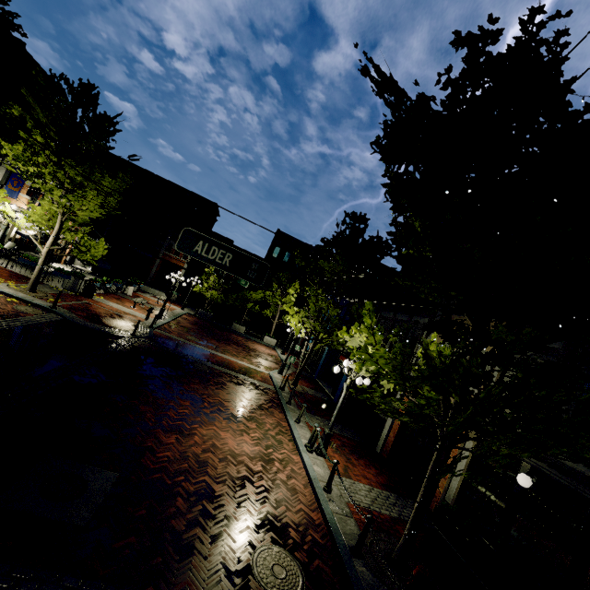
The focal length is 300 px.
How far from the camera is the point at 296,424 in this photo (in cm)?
1223

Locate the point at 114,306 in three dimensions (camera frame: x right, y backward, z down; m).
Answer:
(-11.67, -19.09, 0.75)

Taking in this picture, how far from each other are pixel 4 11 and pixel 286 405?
14.9m

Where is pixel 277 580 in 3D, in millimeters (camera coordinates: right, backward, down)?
(-295, -5098, 4930)

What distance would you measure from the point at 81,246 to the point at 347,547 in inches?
633

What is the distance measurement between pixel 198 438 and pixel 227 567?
385 cm

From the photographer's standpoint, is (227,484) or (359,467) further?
(359,467)

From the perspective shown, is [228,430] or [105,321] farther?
[105,321]

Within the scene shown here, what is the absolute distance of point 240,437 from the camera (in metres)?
9.48

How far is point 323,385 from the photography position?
21.9m

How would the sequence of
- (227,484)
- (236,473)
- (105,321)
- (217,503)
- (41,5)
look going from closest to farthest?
1. (217,503)
2. (227,484)
3. (236,473)
4. (105,321)
5. (41,5)

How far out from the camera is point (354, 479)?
965 centimetres

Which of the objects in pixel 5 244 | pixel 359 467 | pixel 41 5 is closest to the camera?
pixel 359 467

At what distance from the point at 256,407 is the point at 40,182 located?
13.6m

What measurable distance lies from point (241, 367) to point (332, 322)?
622cm

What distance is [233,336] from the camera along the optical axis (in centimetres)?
2831

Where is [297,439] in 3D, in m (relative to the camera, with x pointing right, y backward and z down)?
(0.08, -10.80, 5.28)

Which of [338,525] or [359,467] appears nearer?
[338,525]

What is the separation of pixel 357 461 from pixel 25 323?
535 inches

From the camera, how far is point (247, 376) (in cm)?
1664

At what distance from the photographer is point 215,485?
6793 mm

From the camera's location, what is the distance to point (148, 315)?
1891cm

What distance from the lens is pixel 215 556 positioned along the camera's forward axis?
5059 mm
